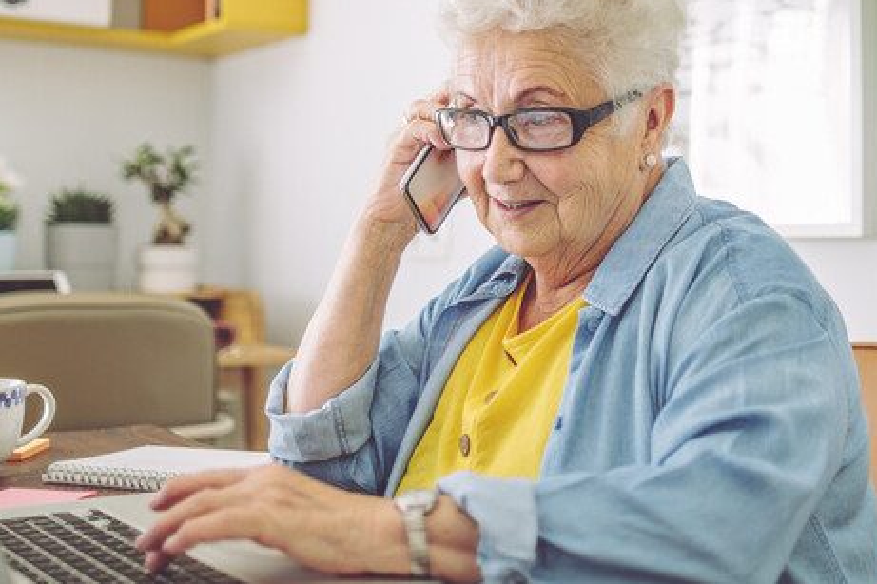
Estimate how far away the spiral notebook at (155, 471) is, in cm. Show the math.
Edges: (53, 462), (270, 462)
Physical span ~ 22.2 cm
Apparent span = 270 - 53 = 217 px
Focal length ~ 1170 px
Distance = focal length * physical span / apparent span = 1170 * 22.2 / 217 = 119.7 cm
